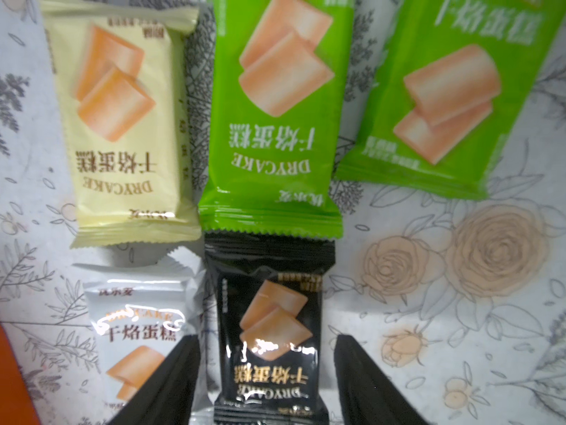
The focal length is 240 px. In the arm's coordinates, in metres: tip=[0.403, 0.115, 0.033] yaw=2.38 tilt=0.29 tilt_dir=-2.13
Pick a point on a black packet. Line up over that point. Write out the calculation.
Black packet: at (268, 305)
Where the gripper would land: (268, 342)
Error right in the picture: about 0.000 m
Error up in the picture: about 0.016 m
Picture right, in the arm's axes = (cos(yaw), sin(yaw)) = (cos(2.38), sin(2.38)) = (-0.724, 0.690)
Picture up, in the arm's axes = (-sin(yaw), cos(yaw)) = (-0.690, -0.724)
Move = error right * picture right + error up * picture up = 0.000 * (-0.724, 0.690) + 0.016 * (-0.690, -0.724) = (-0.011, -0.012) m
New position = tip + move = (0.403, 0.115) + (-0.011, -0.012) = (0.392, 0.103) m
Distance to move = sqrt((-0.011)^2 + (-0.012)^2) = 0.016 m
Lined up already (within 0.02 m)? 0.016 < 0.02, so yes
